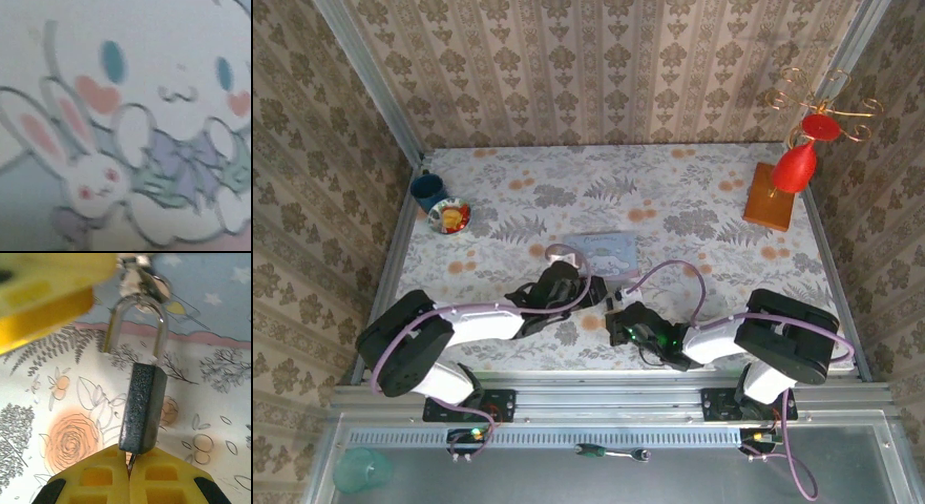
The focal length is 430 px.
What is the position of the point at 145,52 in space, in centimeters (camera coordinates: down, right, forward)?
(-1.4, 0.4, 8.7)

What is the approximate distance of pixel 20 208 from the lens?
64 mm

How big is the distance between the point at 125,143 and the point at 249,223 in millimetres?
40

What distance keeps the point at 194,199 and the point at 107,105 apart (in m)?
0.03

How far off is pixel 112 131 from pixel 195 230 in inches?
1.09

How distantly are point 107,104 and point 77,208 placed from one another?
0.02m

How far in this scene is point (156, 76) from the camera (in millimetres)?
87

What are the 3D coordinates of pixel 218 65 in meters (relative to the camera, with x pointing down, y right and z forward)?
(-0.014, 0.021, 0.101)

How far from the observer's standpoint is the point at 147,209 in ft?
0.26

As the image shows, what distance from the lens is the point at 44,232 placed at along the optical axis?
66 mm

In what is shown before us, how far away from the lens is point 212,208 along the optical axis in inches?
3.59

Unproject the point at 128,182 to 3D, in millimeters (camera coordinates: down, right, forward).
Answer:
(11, 1, 78)

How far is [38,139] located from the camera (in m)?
0.07

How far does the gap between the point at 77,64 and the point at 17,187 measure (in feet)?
0.08

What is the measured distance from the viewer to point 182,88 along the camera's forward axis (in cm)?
9.1

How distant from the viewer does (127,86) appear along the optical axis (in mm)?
82

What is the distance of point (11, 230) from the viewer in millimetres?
63

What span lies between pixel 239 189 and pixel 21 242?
0.05m
